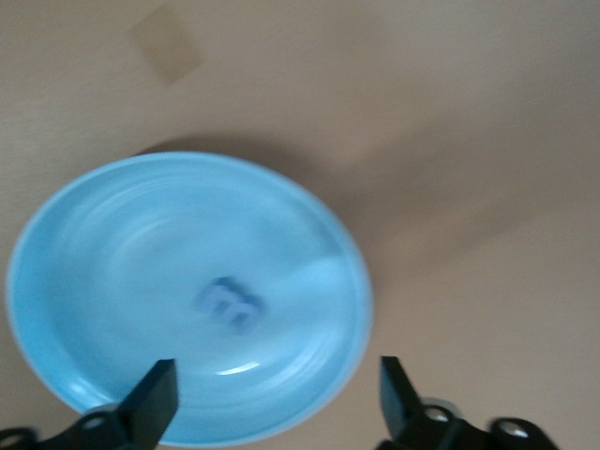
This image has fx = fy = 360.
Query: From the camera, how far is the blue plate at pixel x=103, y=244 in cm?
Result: Roughly 20.3 cm
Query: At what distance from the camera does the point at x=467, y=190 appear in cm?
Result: Roughly 21.6 cm
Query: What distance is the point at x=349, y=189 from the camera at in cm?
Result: Roughly 21.1 cm
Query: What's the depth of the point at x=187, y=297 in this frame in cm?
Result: Roughly 22.4 cm
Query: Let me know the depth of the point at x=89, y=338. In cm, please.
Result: Roughly 22.3 cm
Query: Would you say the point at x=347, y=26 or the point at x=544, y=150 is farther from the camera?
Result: The point at x=544, y=150
